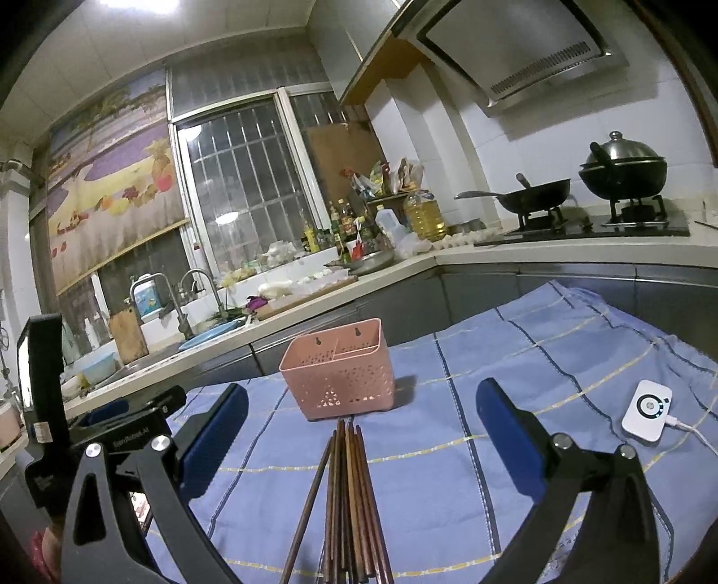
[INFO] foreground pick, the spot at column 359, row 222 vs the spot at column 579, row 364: The spot at column 579, row 364.
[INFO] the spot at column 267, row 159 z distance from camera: 1.51 metres.
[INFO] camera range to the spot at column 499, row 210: 1.25 metres.
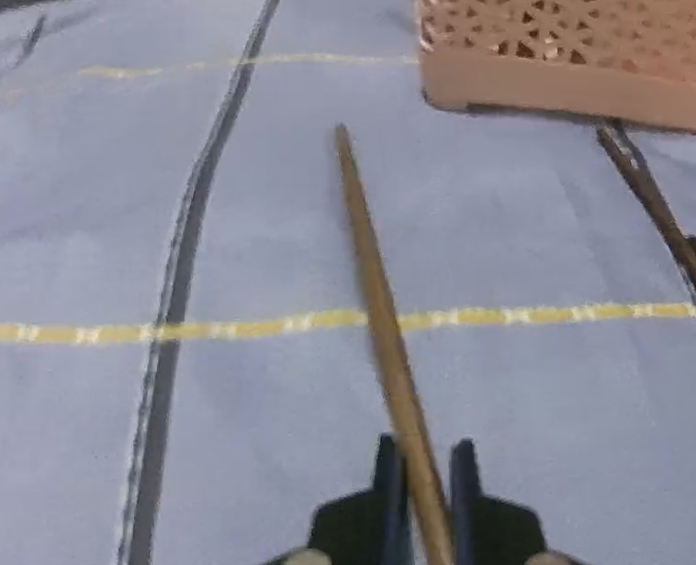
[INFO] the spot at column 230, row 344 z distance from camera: 0.15 metres.
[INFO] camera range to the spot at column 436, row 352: 0.15 metres.
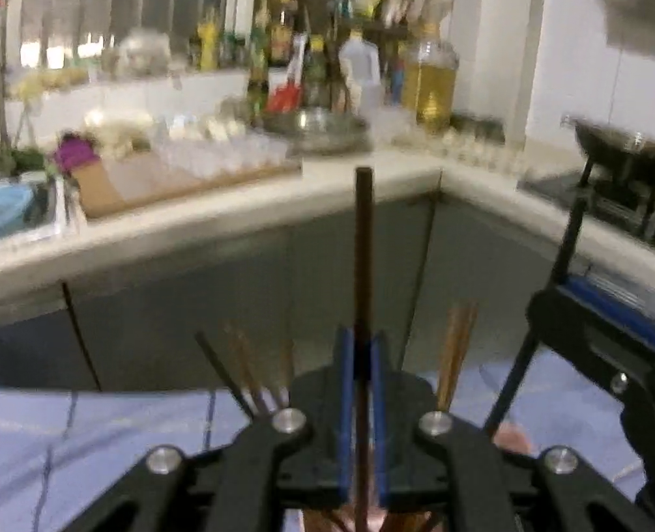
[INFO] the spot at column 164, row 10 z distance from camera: 0.99 metres.
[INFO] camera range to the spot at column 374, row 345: 0.11 metres.
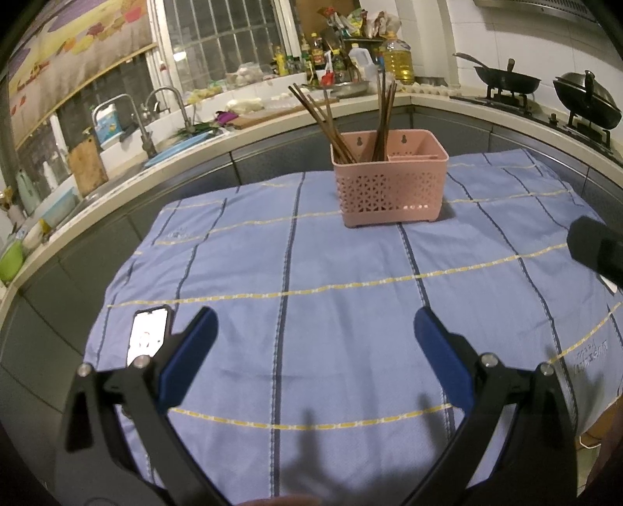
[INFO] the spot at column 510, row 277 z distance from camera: 0.24 metres.
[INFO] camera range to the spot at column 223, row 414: 0.18 metres.
